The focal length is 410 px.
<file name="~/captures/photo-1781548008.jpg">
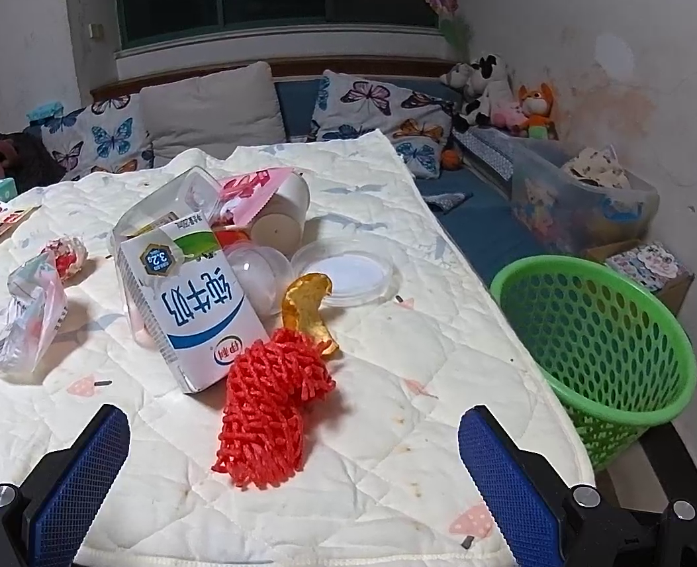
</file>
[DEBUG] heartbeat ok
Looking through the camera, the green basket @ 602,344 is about 49 centimeters away.
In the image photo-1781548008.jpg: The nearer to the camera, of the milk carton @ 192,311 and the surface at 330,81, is the milk carton @ 192,311.
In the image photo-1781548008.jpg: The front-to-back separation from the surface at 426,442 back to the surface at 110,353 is 5 centimeters.
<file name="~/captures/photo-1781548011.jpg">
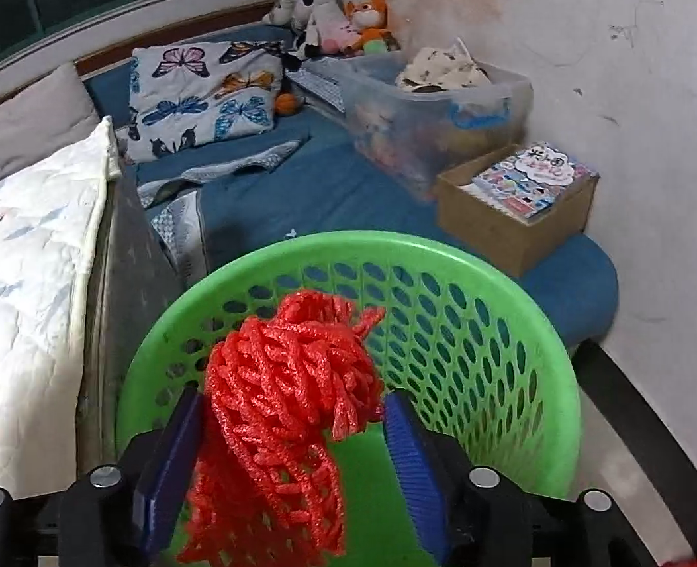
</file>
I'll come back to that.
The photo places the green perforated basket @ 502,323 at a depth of 27 centimeters.
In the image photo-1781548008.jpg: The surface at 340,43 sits 215 centimeters from the camera.
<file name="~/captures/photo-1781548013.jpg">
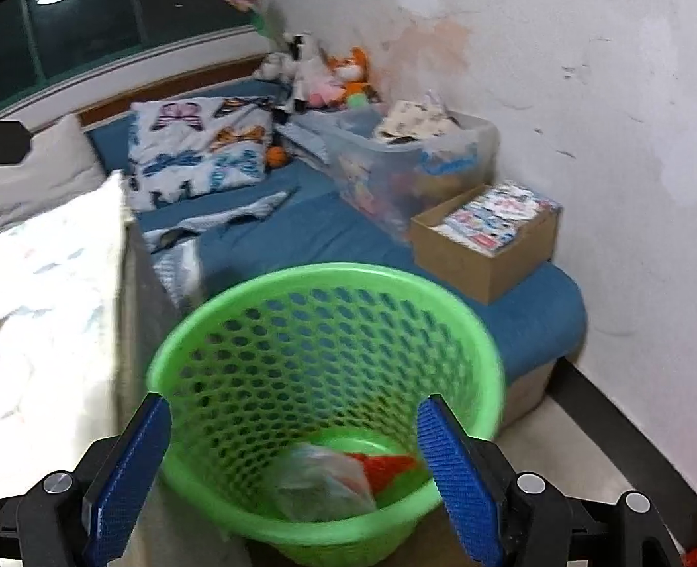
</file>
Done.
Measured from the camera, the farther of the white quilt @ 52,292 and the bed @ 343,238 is the bed.
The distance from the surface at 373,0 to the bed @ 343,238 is 80 centimeters.
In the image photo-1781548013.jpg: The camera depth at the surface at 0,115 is 159 centimeters.
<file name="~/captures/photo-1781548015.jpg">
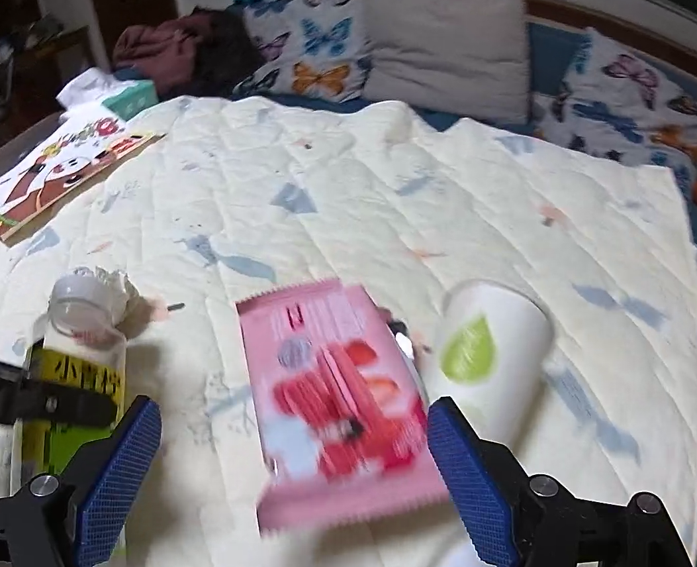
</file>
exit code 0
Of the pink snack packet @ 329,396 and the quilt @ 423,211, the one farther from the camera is the quilt.
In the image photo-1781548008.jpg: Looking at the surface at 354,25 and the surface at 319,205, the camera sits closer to the surface at 319,205.
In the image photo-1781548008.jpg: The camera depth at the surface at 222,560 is 17 centimeters.
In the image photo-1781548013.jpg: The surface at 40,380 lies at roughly 25 centimeters from the camera.
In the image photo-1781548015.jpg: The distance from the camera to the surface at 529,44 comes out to 113 centimeters.
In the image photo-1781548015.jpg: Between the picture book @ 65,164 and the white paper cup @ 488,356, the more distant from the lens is the picture book.
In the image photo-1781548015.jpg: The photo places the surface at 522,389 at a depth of 17 centimeters.
